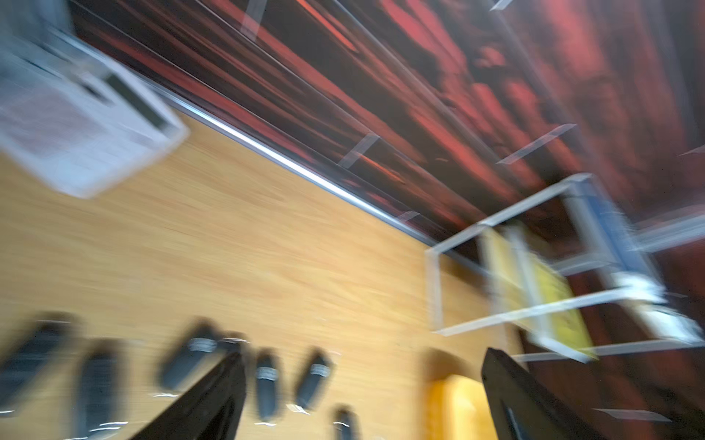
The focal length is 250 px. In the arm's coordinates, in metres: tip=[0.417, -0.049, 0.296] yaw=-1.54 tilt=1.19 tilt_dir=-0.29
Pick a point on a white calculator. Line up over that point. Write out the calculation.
White calculator: pixel (76, 125)
Going straight down, the gripper lands at: (207, 390)
Gap right in the image ≈ -0.223 m
Gap up in the image ≈ 0.240 m
Image right, in the arm's axes = (cos(yaw), sin(yaw)) = (cos(-1.54), sin(-1.54)) = (0.031, -1.000)
Image up, in the arm's axes = (-sin(yaw), cos(yaw)) = (1.000, 0.031)
Move = gap right · image right + gap up · image up = -0.223 · (0.031, -1.000) + 0.240 · (1.000, 0.031) = (0.233, 0.230) m
New position = tip + move = (0.417, -0.049) + (0.233, 0.230) = (0.650, 0.181) m
Length of the move = √(0.233² + 0.230²) = 0.327 m
Lined up to begin with (within 0.02 m)? 0.327 ≥ 0.02, so no
